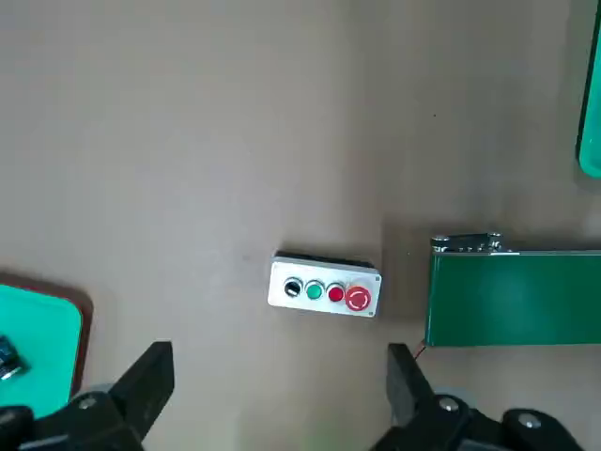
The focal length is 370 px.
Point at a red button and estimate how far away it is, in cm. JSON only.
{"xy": [358, 295], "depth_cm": 54.7}
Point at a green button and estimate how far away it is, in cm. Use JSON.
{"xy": [314, 291], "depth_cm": 55.4}
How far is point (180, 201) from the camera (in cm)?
60.2
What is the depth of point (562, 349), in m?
0.661
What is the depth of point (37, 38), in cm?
55.3
